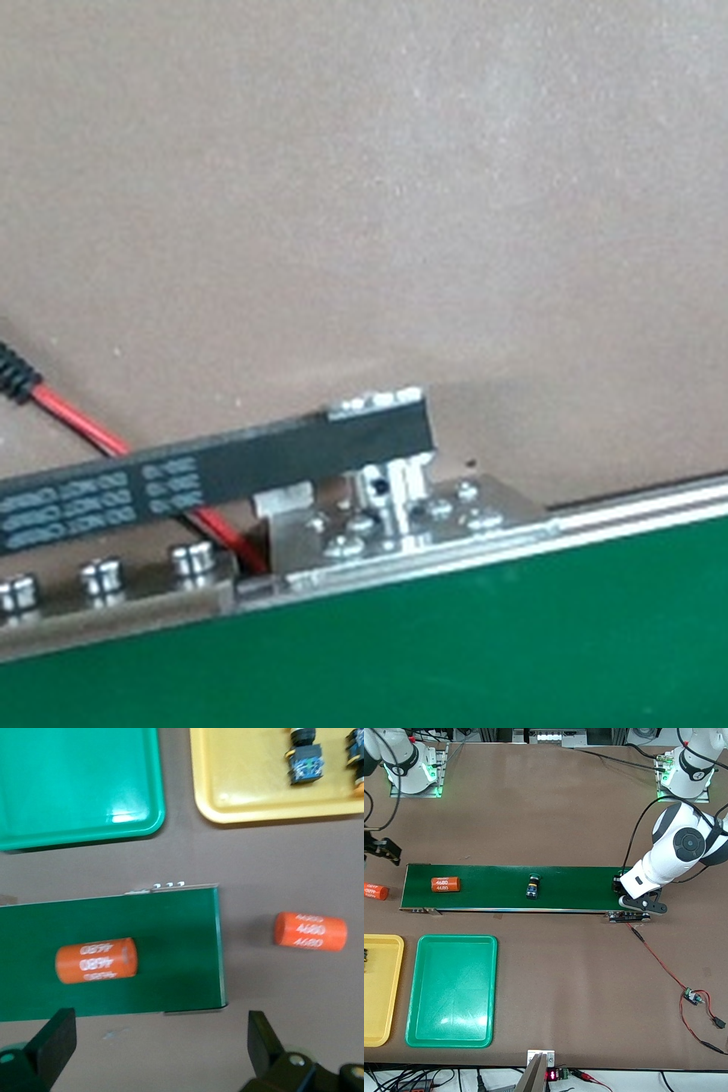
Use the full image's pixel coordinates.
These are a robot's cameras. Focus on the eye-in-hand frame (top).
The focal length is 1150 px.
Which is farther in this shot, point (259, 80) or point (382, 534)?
point (259, 80)

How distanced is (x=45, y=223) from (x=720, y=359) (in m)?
0.152

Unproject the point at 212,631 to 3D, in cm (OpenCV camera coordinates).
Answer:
(-2.4, 4.3, 18.3)

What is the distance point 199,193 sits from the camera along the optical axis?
9.77 inches

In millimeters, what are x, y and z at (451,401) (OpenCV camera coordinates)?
(20, 9, 256)

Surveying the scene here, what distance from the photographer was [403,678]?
0.612 ft

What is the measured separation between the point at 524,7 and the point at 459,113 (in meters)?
0.027

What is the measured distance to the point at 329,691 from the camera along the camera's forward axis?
185 millimetres

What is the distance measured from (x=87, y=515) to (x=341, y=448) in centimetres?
4.7

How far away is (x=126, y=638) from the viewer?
0.597 ft

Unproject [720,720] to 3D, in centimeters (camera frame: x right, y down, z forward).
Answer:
(6.3, 6.3, 19.3)

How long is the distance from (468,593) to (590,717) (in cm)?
3.2

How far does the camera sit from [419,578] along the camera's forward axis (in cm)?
18.6

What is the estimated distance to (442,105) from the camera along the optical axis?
0.253m

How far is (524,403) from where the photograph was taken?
0.847 ft

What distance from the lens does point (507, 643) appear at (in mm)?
188

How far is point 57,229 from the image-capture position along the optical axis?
0.245 meters

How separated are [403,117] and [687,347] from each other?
82 millimetres

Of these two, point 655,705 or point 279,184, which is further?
point 279,184

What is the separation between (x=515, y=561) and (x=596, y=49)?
125 millimetres

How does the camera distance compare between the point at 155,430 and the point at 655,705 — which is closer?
the point at 655,705
